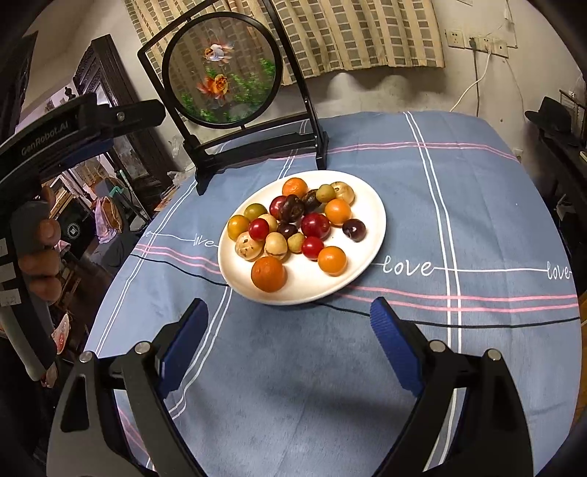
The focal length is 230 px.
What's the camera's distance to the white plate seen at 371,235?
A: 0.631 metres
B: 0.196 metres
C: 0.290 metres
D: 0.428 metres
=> C: 0.290 metres
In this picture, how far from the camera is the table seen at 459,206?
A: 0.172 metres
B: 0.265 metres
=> B: 0.265 metres
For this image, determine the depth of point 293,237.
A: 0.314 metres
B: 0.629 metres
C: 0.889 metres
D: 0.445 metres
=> A: 0.314 metres
